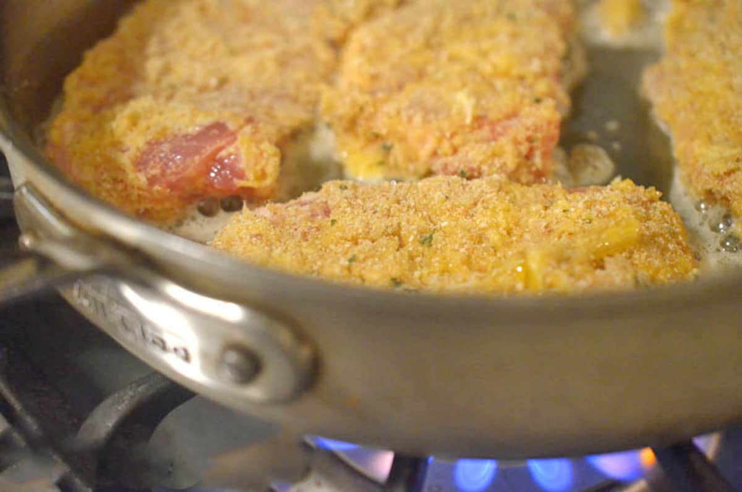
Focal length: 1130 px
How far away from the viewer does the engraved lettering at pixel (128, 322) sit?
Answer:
I'd estimate 243 millimetres.
